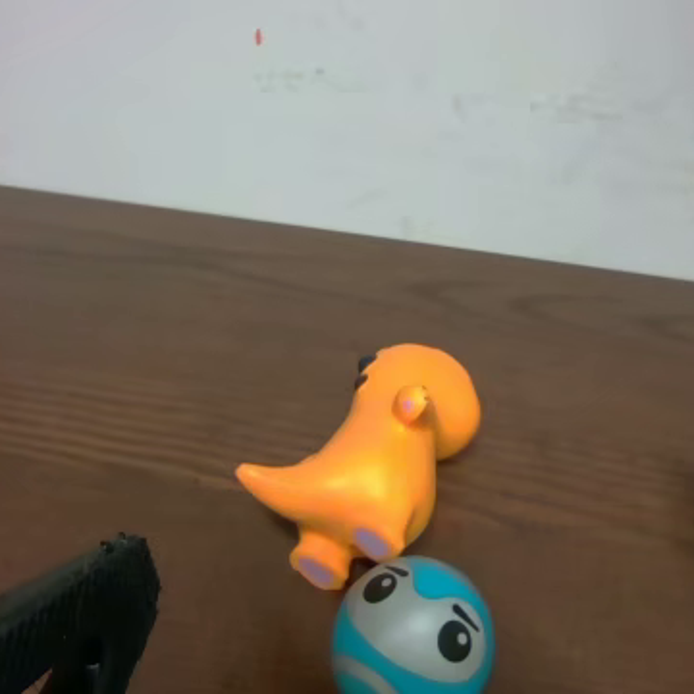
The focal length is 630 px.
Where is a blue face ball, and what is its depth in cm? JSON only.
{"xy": [413, 625], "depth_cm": 20.6}
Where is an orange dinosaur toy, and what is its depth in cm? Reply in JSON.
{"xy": [357, 490], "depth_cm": 25.6}
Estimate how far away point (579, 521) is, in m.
0.33
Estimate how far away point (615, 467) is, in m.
0.37
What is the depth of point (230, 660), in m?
0.25
